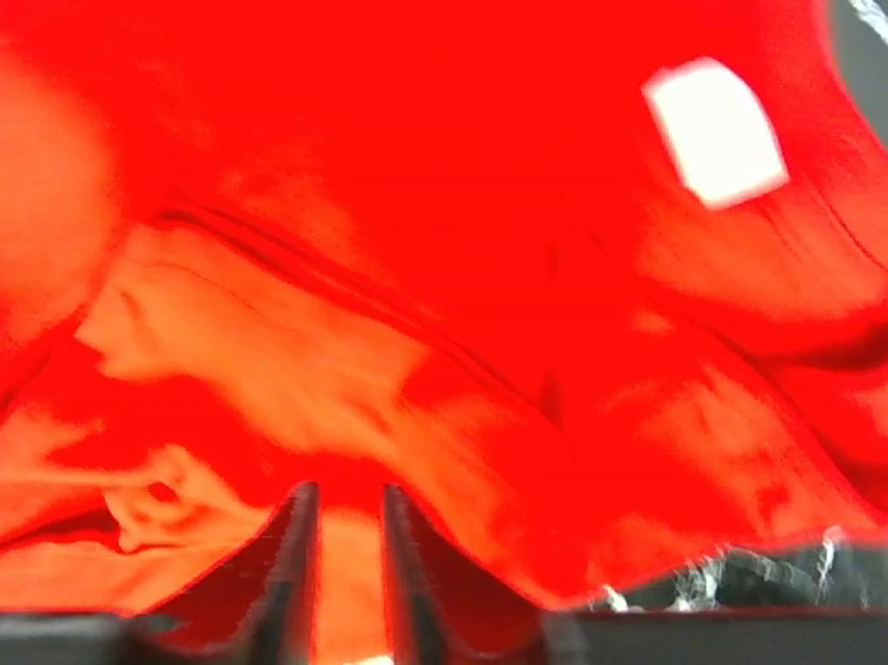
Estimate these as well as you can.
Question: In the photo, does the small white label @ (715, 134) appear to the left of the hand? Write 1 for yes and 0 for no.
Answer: 0

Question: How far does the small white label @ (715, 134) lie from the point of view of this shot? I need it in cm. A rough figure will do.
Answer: Approx. 15 centimetres

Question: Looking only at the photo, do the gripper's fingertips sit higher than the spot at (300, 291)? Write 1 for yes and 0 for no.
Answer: 0

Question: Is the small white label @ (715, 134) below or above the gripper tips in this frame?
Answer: Above

